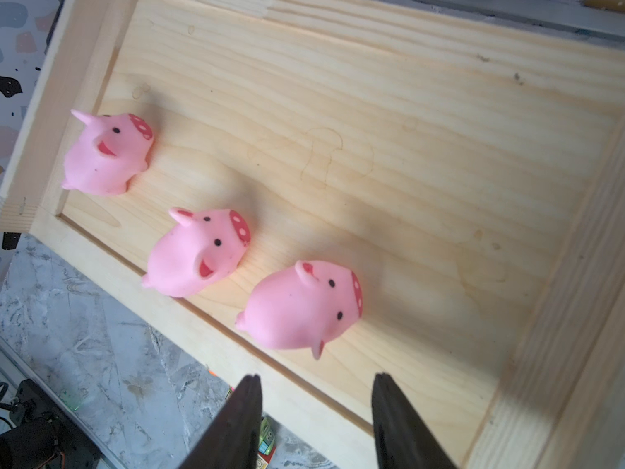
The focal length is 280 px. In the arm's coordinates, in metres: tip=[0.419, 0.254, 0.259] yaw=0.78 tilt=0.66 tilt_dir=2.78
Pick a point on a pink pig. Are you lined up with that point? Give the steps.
Pink pig: at (305, 301)
Spot straight below the gripper: (339, 362)
Gap right in the image ≈ -0.006 m
Gap up in the image ≈ 0.027 m
Image right, in the arm's axes = (cos(yaw), sin(yaw)) = (cos(0.78), sin(0.78)) = (0.711, 0.703)
Image up, in the arm's axes = (-sin(yaw), cos(yaw)) = (-0.703, 0.711)
Move = gap right × image right + gap up × image up = -0.006 × (0.711, 0.703) + 0.027 × (-0.703, 0.711) = (-0.023, 0.015) m
Goal = tip + move = (0.419, 0.254) + (-0.023, 0.015) = (0.396, 0.269) m
Length of the move = √((-0.023)² + 0.015²) = 0.027 m
Lined up (within 0.02 m)? 0.027 ≥ 0.02, so no
